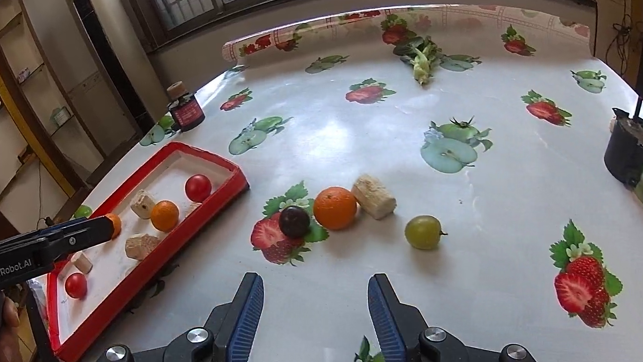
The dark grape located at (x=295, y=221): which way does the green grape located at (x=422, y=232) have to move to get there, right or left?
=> left
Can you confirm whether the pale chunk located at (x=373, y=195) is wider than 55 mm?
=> nope
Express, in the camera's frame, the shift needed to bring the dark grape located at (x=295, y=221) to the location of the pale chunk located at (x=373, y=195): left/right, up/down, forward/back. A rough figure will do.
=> 63 mm right, 21 mm up and 13 mm back
